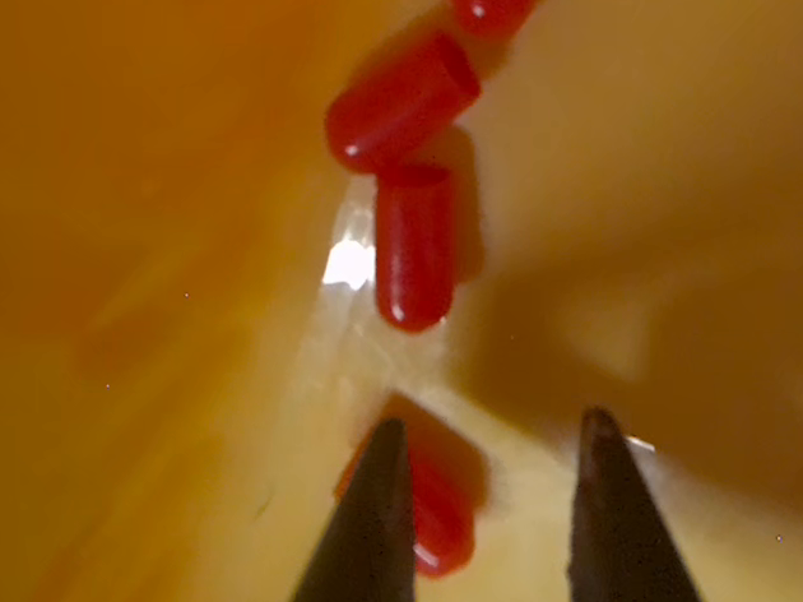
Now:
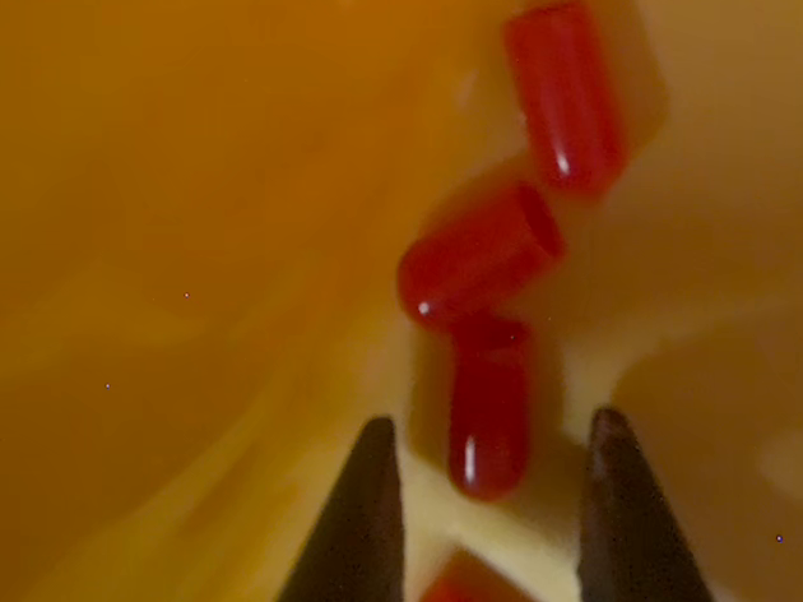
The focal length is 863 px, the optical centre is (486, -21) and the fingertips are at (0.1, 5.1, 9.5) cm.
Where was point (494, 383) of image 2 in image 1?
[418, 219]
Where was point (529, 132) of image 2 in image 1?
out of view
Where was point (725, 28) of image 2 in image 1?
out of view
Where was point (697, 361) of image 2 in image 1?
[606, 199]
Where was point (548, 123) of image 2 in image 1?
out of view
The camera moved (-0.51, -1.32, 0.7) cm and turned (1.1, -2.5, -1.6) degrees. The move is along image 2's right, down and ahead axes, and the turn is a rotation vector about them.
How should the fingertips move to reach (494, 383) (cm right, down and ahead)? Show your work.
Same point in image 1: (418, 219)
Lens distortion: small
Without the rotation = (418, 219) rotated by (-1.1, 2.5, 1.6) degrees = (449, 235)
Disparity in y = 235 - 383 = -148 px
Pixels from centre = 235 - (-21) = 256 px
Depth = (focal length * move down - pixels from centre * move ahead) / disparity = (863 * (-1.32) - 256 * 0.7) / (-148) = (-1139.16 - 179.2) / (-148) = -1318.36 / (-148) = 8.9 cm
Right of the camera: about 0.1 cm
Down from the camera: about 3.9 cm
From the fingertips = (right, down, depth) - fingertips = (0.1, 3.9, 8.9) - (0.1, 5.1, 9.5) = (0.0, -1.2, -0.6) cm
Between the fingers? maybe
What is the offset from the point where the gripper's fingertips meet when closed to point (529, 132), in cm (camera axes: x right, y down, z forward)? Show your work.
Same point in image 1: out of view, so can't triangulate
Depth: about 9.2 cm
Right of the camera = (x - centre x) * depth / focal length = (529 - 486) * 9.2 / 863 = 0.5 cm
Down from the camera = (y - centre y) * depth / focal length = (132 - (-21)) * 9.2 / 863 = 1.6 cm
From the fingertips = (right, down, depth) - fingertips = (0.5, 1.6, 9.2) - (0.1, 5.1, 9.5) = (0.4, -3.5, -0.3) cm
Between the fingers? no
